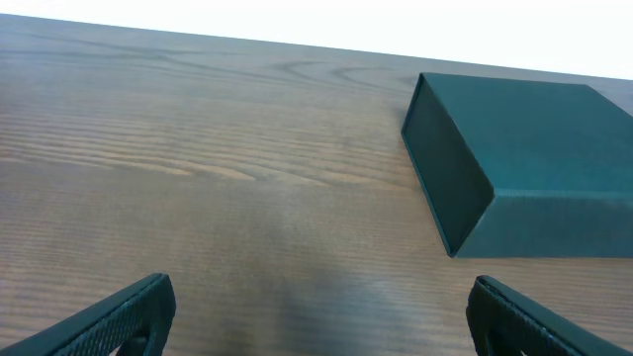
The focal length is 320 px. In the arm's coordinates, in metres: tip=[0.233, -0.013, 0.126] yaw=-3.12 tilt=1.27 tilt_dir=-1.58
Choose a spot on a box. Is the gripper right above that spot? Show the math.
Box: at (519, 143)
Spot straight below the gripper: below the image
Error right in the image ≈ 0.171 m
Error up in the image ≈ 0.164 m
Image right, in the arm's axes = (cos(yaw), sin(yaw)) = (cos(-3.12), sin(-3.12)) = (-1.000, -0.022)
Image up, in the arm's axes = (-sin(yaw), cos(yaw)) = (0.022, -1.000)
Move = error right · image right + error up · image up = 0.171 · (-1.000, -0.022) + 0.164 · (0.022, -1.000) = (-0.167, -0.168) m
New position = tip + move = (0.233, -0.013) + (-0.167, -0.168) = (0.066, -0.181) m
Length of the move = √((-0.167)² + (-0.168)²) = 0.237 m
Lined up (within 0.02 m)? 0.237 ≥ 0.02, so no
